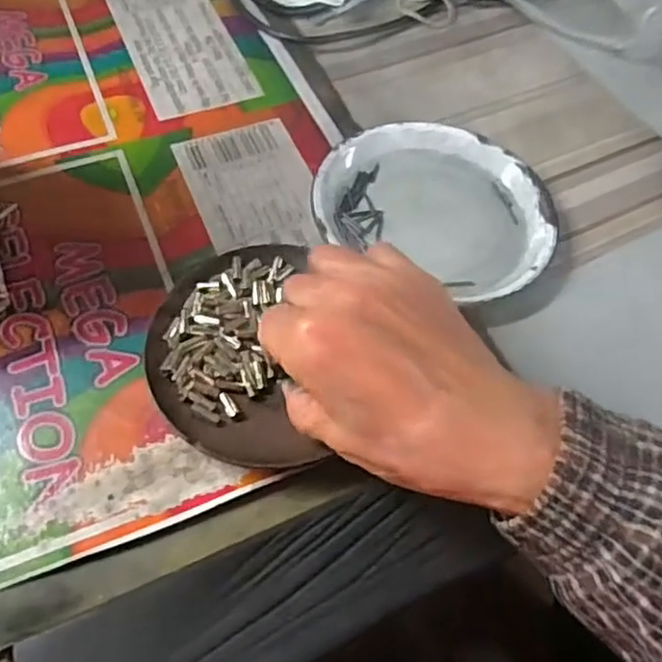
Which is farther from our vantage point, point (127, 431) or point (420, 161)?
point (420, 161)

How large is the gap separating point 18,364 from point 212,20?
0.952 feet

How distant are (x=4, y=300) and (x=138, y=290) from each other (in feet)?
0.21

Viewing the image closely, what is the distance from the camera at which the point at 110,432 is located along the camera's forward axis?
0.30m

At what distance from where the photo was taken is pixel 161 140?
0.40 meters

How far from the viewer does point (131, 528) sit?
0.920 ft

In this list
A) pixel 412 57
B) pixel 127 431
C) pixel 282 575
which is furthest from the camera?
pixel 412 57

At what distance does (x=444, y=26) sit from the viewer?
48.5 centimetres

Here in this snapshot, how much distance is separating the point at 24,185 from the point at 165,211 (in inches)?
3.26

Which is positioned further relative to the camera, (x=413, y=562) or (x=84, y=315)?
(x=84, y=315)

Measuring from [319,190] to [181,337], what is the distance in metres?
0.12

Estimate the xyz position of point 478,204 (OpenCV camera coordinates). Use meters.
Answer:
(0.087, -0.075, 0.392)

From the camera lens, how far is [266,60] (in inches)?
17.67

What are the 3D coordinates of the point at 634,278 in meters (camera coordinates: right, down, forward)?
(0.170, -0.030, 0.375)

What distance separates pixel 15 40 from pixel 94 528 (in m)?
0.35

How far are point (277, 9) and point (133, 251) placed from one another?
243 millimetres

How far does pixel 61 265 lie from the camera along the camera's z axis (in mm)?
350

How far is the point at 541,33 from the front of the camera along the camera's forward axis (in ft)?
1.60

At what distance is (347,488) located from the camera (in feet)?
0.95

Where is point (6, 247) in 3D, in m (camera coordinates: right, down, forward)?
(-0.173, -0.045, 0.352)

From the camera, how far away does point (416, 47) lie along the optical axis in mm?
469

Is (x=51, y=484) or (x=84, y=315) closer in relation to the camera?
(x=51, y=484)

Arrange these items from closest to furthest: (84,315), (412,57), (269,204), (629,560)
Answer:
(629,560) < (84,315) < (269,204) < (412,57)
